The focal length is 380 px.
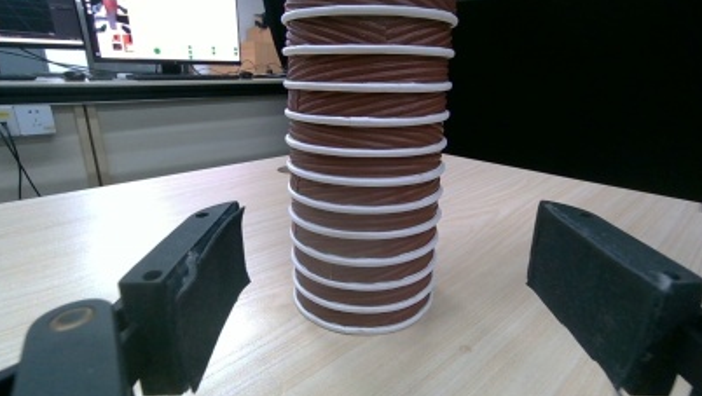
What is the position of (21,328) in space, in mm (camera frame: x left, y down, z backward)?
(180, 71, -203)

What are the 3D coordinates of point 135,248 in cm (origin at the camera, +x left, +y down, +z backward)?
(17.2, 4.0, -29.8)

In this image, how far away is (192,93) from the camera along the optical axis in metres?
1.387

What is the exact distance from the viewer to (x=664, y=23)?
1.699 ft

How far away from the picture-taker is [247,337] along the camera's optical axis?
0.199 m

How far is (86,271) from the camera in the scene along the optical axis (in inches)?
10.34

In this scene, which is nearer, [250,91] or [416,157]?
[416,157]

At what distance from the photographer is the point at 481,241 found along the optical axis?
0.315m

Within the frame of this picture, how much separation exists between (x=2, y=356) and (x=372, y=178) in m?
0.201

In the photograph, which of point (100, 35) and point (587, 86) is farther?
point (100, 35)

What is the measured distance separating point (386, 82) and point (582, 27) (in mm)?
586

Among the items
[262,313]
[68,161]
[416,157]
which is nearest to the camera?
[416,157]

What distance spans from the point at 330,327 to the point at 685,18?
2.054ft

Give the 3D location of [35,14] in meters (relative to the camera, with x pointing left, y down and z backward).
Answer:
(1.115, -0.650, -1.318)

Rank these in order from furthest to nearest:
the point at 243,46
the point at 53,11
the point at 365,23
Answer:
1. the point at 243,46
2. the point at 53,11
3. the point at 365,23

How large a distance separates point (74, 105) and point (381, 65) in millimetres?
1362

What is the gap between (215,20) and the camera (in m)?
1.642

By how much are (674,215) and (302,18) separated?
0.430 m

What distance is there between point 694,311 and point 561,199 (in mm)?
403

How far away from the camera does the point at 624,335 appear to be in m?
0.073

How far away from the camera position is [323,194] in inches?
7.23

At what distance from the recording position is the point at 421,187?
187 mm

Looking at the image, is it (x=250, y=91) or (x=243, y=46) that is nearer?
(x=250, y=91)
